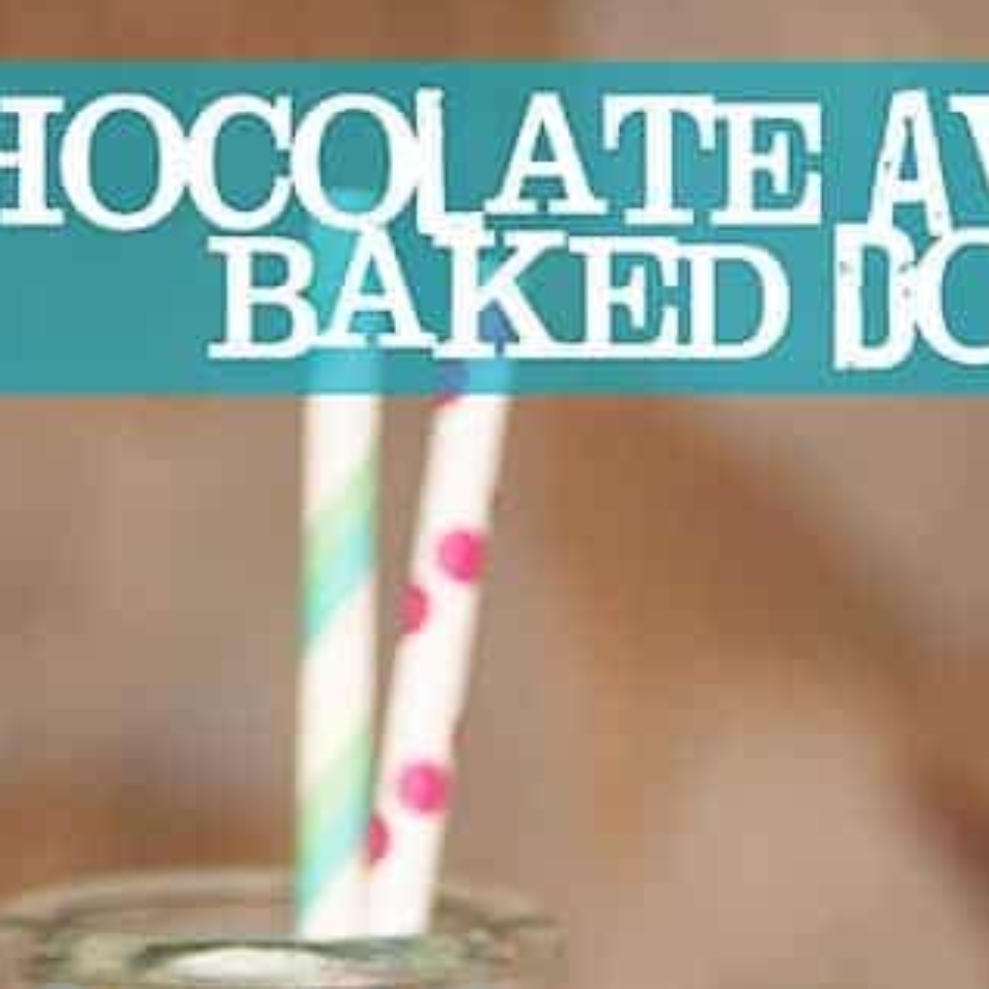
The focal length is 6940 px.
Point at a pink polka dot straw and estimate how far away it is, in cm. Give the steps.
Location: (430, 660)
Opposite edges: (393, 928), (474, 393)
Apparent size = √((474 - 393)² + (928 - 393)²) = 541 px
Actual size ≈ 5.2 cm
Depth = focal length × actual size / apparent size = 6940 × 5.2 / 541 = 66.7 cm
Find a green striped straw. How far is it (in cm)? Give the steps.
Location: (334, 654)
Opposite edges: (334, 934), (340, 399)
Apparent size = √((340 - 334)² + (934 - 399)²) = 535 px
Actual size ≈ 5.2 cm
Depth = focal length × actual size / apparent size = 6940 × 5.2 / 535 = 67.5 cm
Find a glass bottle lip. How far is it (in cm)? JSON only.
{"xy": [250, 943], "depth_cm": 66.7}
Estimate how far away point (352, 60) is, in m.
0.880
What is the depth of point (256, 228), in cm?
86.3
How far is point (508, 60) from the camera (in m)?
0.881
